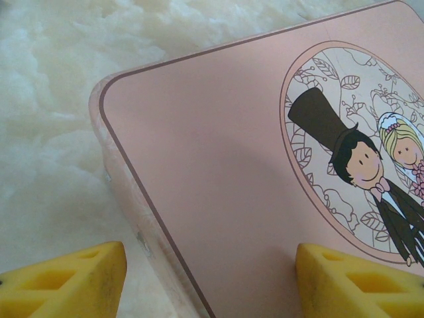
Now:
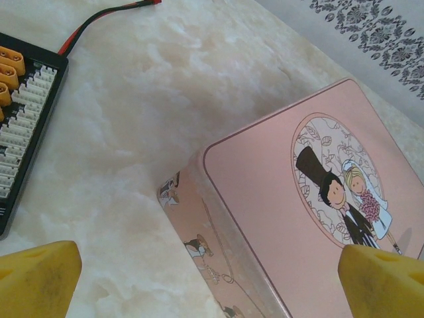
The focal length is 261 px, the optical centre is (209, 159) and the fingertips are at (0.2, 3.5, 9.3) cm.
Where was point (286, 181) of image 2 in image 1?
[266, 140]
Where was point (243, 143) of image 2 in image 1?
[187, 74]
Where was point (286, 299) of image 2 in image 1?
out of view
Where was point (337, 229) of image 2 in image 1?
[363, 223]
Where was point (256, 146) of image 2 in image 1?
[215, 82]
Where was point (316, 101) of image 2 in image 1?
[336, 25]
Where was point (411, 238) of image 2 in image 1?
out of view
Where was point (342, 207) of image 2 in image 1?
[375, 186]
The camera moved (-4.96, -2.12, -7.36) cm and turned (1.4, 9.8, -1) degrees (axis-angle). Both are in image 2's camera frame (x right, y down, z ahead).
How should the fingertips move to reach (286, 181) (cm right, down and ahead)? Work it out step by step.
Match in image 1: (266, 140)
Lens distortion: small
Without the rotation = (266, 140) rotated by (-1.4, -9.8, 1) degrees = (221, 147)
Parallax in x = 221 - 286 = -65 px
Pixels from centre = 221 - 209 = 12 px
Depth = (focal length × move right - pixels from centre × move ahead) / parallax = (261 × (-4.96) - 12 × (-7.36)) / (-65) = (-1294.56 - (-88.32)) / (-65) = -1206.24 / (-65) = 18.6 cm
Right of the camera = (x - centre x) × depth / focal length = (286 - 209) × 18.6 / 261 = 5.5 cm
Down from the camera = (y - centre y) × depth / focal length = (181 - 159) × 18.6 / 261 = 1.6 cm
From the fingertips = (right, down, depth) - fingertips = (5.5, 1.6, 18.6) - (0.2, 3.5, 9.3) = (5.3, -1.9, 9.3) cm
Between the fingers? no
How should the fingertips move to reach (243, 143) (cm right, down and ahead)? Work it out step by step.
Match in image 1: (187, 74)
Lens distortion: small
Without the rotation = (187, 74) rotated by (-1.4, -9.8, 1) degrees = (143, 78)
Parallax in x = 143 - 243 = -100 px
Pixels from centre = 143 - 209 = -66 px
Depth = (focal length × move right - pixels from centre × move ahead) / parallax = (261 × (-4.96) - (-66) × (-7.36)) / (-100) = (-1294.56 - 485.76) / (-100) = -1780.32 / (-100) = 17.8 cm
Right of the camera = (x - centre x) × depth / focal length = (243 - 209) × 17.8 / 261 = 2.3 cm
Down from the camera = (y - centre y) × depth / focal length = (143 - 159) × 17.8 / 261 = -1.1 cm
From the fingertips = (right, down, depth) - fingertips = (2.3, -1.1, 17.8) - (0.2, 3.5, 9.3) = (2.1, -4.6, 8.5) cm
Between the fingers? no
